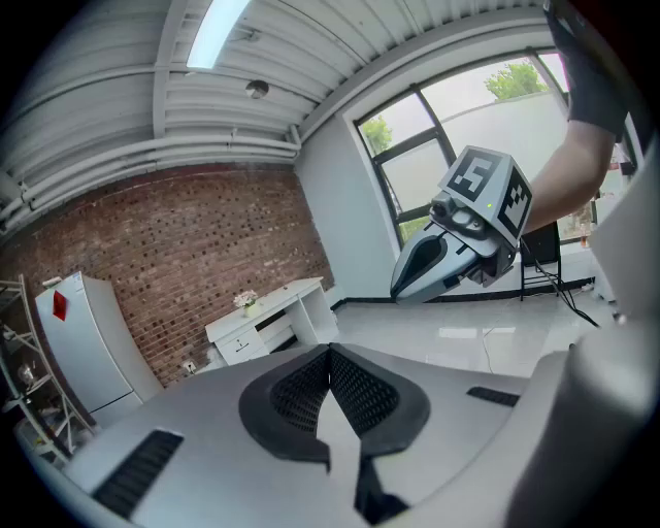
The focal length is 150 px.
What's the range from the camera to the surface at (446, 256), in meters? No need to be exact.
Depth: 0.15 m.

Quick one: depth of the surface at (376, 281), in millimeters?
I'd say 2226 mm.

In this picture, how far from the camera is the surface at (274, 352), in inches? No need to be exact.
Estimated at 69 in.

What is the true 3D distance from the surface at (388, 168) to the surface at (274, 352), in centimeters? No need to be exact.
I get 284 cm.

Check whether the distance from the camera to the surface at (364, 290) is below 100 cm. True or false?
False

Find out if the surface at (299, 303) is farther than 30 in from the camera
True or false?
True

